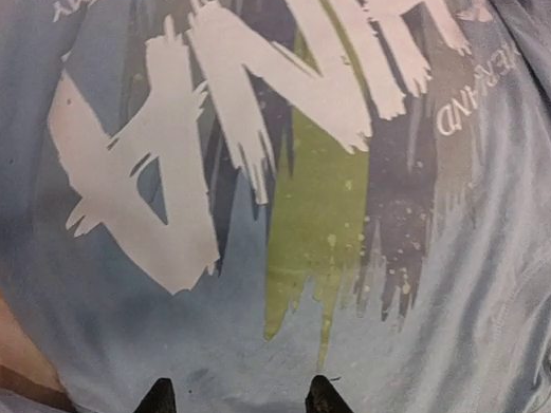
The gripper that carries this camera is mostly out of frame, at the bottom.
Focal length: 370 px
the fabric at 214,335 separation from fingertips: 6.7 centimetres
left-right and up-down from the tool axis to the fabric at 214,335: left 1.1 centimetres / down 3.4 centimetres
